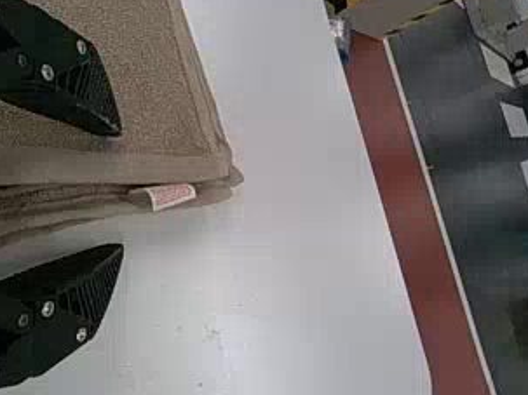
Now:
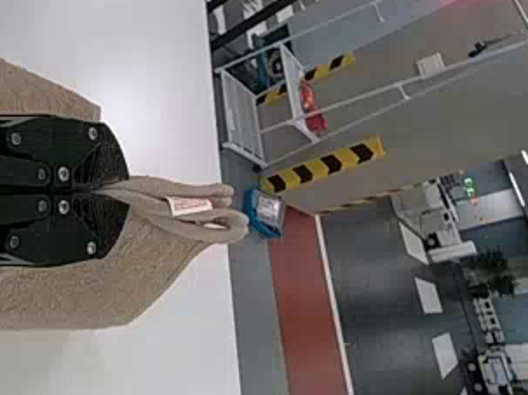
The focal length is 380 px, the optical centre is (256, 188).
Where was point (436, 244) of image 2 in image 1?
[525, 63]
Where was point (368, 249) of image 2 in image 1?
[446, 76]
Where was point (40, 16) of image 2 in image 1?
out of view
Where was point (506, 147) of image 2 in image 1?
out of view
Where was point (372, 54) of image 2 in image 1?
out of view
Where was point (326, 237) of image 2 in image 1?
[398, 65]
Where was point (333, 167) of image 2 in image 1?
out of view
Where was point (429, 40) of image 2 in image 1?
out of view
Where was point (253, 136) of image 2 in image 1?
out of view
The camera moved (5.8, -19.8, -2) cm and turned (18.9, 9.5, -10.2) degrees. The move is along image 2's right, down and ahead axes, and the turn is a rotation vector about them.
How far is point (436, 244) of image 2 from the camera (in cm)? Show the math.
In image 1: (525, 63)
Lens distortion: small
With the camera's turn undone = (525, 63) rotated by (-18.9, -9.5, 10.2) degrees = (438, 235)
Parallax in y = 235 - 244 = -9 px, too small to triangulate
Estimated depth ≈ 837.2 cm
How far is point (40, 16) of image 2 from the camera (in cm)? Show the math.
In image 1: out of view, so can't triangulate
Estimated depth ≈ 39.1 cm
